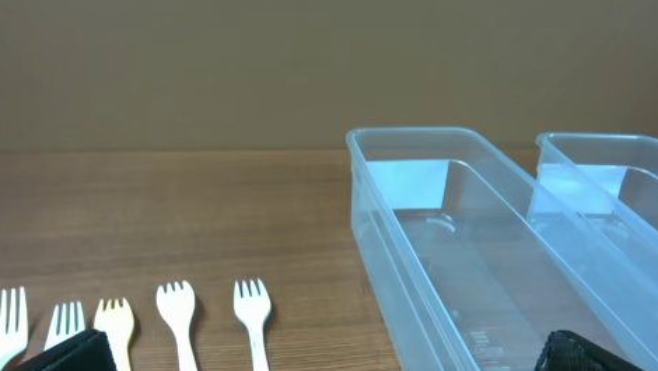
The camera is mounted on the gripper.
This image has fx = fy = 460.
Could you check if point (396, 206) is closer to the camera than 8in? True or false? False.
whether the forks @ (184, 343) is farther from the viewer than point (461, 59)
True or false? False.
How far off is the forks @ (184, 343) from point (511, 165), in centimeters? 30.1cm
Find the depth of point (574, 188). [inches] About 17.7in.
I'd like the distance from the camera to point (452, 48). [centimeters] It's 59.6cm away.
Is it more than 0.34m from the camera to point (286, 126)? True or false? True.
